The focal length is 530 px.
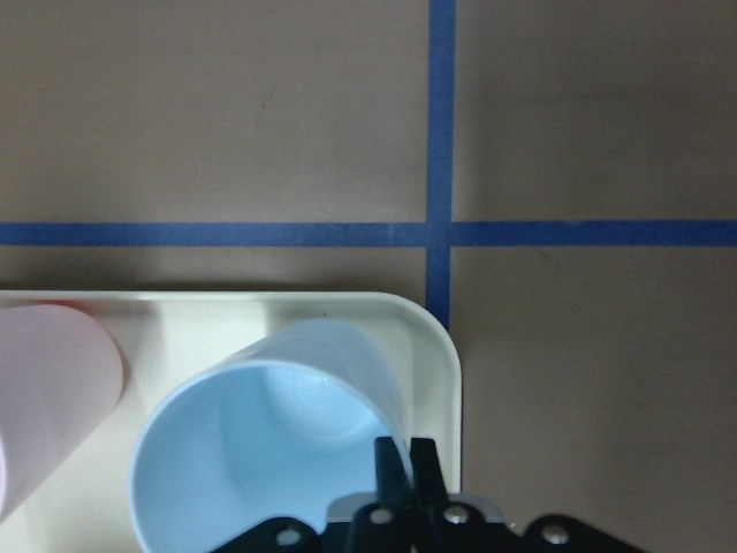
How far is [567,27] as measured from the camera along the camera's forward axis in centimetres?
19.9

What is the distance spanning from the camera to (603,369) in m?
0.22

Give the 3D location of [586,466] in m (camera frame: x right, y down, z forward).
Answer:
(0.091, 0.079, 0.225)

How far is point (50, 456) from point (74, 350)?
0.04 meters

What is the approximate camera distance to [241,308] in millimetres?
225

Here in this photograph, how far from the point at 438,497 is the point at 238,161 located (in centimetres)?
15.3

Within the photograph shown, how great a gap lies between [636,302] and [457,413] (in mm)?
83

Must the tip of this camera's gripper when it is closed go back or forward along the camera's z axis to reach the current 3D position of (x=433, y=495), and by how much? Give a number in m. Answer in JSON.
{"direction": "back", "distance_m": 0.036}

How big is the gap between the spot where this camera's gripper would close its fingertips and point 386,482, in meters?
0.03

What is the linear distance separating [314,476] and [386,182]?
120 millimetres

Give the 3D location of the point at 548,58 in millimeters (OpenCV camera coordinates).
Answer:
(67, -83, 201)

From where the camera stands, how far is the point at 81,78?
21.9 cm

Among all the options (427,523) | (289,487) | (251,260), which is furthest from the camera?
(251,260)

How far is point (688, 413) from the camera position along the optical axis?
0.22 m

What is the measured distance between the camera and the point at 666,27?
0.20 m

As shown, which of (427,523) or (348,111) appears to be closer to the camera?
(427,523)

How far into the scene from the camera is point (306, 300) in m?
0.22

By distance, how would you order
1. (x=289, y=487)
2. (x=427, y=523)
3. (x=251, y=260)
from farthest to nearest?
(x=251, y=260) → (x=289, y=487) → (x=427, y=523)

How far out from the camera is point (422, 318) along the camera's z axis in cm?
21.2

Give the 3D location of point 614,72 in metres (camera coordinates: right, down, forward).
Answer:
(0.091, -0.077, 0.200)

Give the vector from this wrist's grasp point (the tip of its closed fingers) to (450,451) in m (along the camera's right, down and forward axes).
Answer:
(0.021, 0.014, 0.061)

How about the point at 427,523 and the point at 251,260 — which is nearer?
the point at 427,523

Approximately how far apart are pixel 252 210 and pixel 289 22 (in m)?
0.07

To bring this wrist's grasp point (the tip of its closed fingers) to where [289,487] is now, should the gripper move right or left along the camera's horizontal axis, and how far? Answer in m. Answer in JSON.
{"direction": "left", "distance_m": 0.043}

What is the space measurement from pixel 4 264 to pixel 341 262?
15.0cm

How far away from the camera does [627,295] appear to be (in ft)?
0.70
